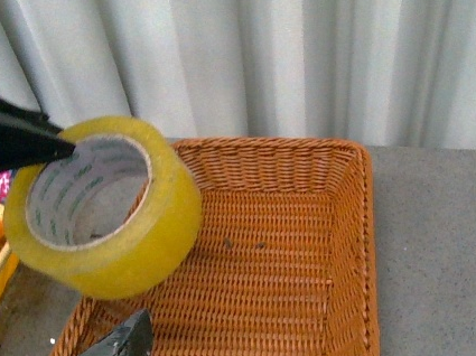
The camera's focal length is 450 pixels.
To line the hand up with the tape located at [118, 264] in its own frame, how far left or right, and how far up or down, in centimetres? 10.7 left, then 7.9 down
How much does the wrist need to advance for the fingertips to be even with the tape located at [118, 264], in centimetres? 13.1
